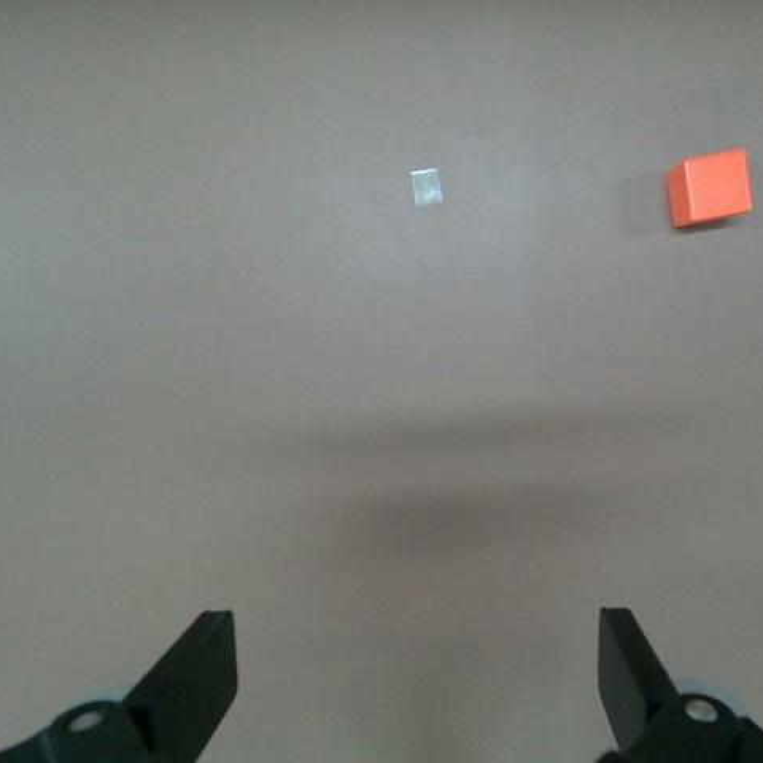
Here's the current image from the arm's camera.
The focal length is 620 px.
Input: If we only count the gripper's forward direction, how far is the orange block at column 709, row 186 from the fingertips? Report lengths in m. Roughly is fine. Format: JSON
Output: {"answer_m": 0.34}
